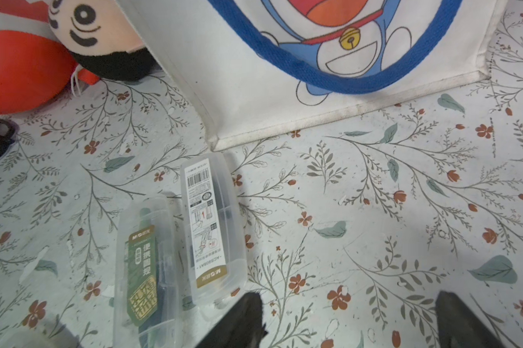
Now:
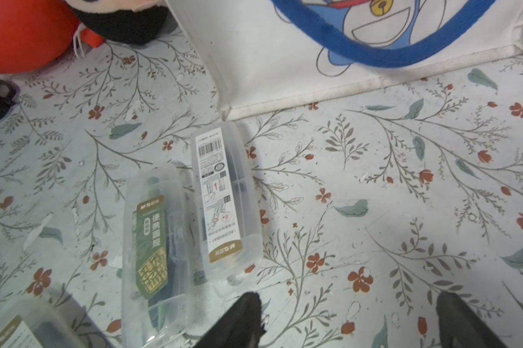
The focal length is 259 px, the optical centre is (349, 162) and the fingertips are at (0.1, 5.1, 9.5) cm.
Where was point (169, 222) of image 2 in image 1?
[159, 251]
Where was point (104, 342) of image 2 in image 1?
out of view
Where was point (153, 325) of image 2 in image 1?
out of view
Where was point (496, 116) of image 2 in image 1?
[464, 138]
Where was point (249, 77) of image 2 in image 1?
[234, 110]
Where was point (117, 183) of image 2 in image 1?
[111, 214]
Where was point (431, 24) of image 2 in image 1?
[398, 54]
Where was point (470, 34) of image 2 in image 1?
[436, 62]
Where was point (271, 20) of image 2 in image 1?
[251, 58]
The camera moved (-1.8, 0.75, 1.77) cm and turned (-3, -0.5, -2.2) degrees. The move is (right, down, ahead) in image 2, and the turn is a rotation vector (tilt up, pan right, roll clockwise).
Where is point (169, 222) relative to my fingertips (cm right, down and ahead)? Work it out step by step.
Match in image 1: (159, 251)
Lens distortion: small
Corrected for the turn = (159, 251) rotated by (3, 0.5, 2.2) degrees = (162, 228)
Parallax in x = 162 - 169 = -7 px, too small to triangulate
Depth ≈ 20.1 cm
Right of the camera ≈ -14.0 cm
Down from the camera ≈ 4.4 cm
Offset = (right, down, depth) - fingertips = (-14.0, 4.4, 20.1) - (0.1, 5.1, 9.5) = (-14.1, -0.7, 10.6) cm
Between the fingers? no
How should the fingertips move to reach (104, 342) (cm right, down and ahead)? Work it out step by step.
Match in image 1: out of view, so can't triangulate
Depth ≈ 18.4 cm
Right of the camera ≈ -17.5 cm
Down from the camera ≈ 12.1 cm
Offset = (right, down, depth) - fingertips = (-17.5, 12.1, 18.4) - (0.1, 5.1, 9.5) = (-17.6, 7.0, 8.9) cm
Between the fingers? no
